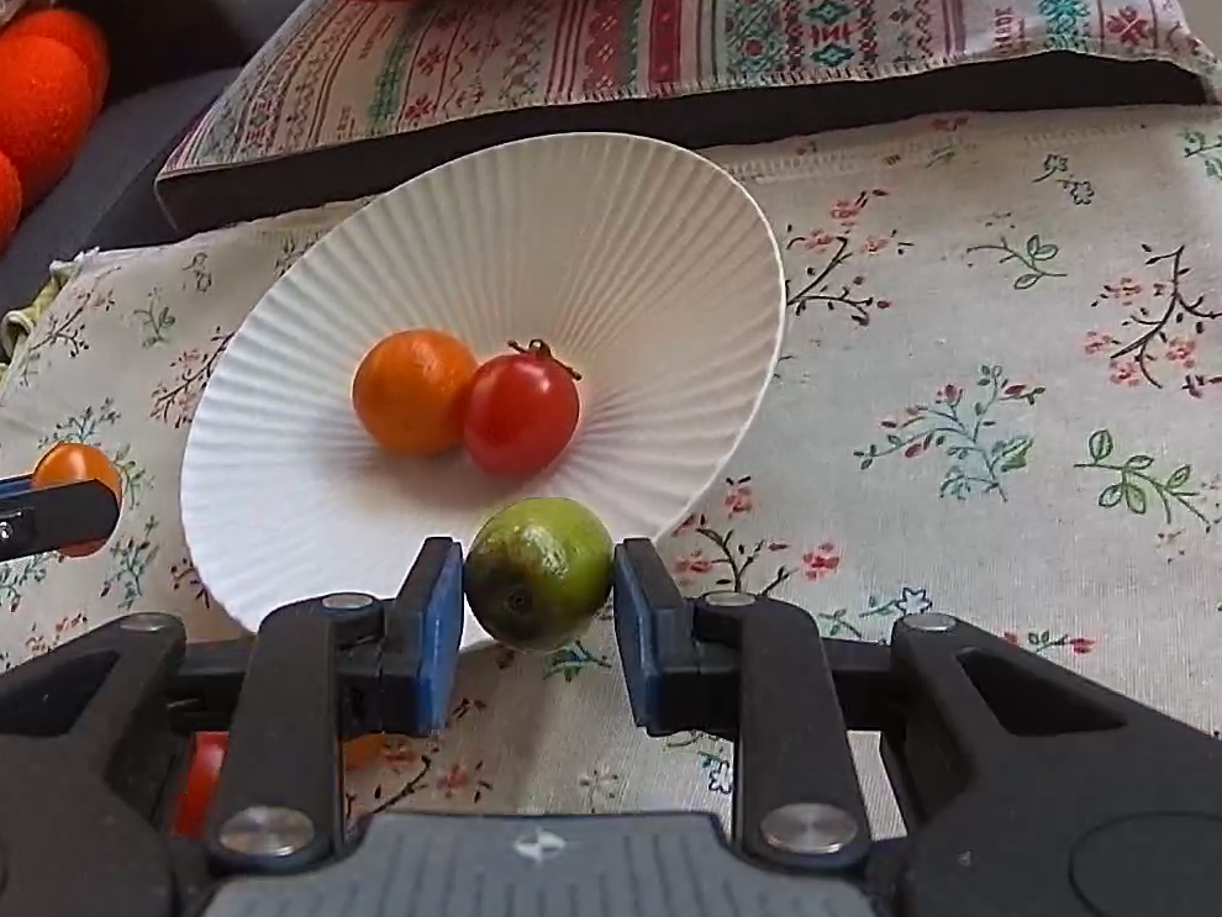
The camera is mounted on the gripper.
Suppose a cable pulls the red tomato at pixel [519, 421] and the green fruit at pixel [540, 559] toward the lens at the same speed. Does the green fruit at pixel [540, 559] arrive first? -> Yes.
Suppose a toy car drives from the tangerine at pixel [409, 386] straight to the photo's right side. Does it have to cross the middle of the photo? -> Yes.
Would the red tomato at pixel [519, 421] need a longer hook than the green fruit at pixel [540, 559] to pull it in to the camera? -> Yes.
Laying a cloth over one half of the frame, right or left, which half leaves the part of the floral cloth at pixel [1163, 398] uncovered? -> Left.
